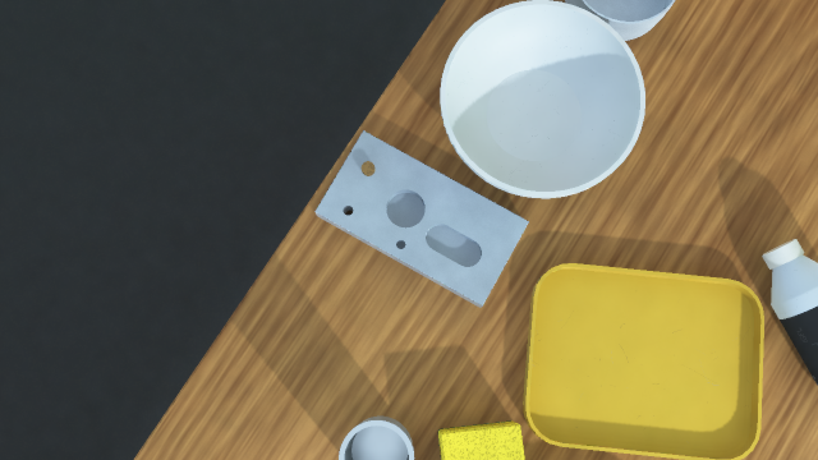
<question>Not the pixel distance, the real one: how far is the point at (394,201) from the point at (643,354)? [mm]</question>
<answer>246</answer>
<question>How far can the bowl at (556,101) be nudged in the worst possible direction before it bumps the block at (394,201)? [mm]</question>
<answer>16</answer>
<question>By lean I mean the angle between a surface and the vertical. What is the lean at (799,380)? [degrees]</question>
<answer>90</answer>
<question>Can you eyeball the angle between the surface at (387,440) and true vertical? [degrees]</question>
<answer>90</answer>
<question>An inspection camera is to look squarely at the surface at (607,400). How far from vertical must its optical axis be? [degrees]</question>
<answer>0</answer>
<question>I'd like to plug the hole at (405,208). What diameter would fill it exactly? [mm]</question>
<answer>33</answer>
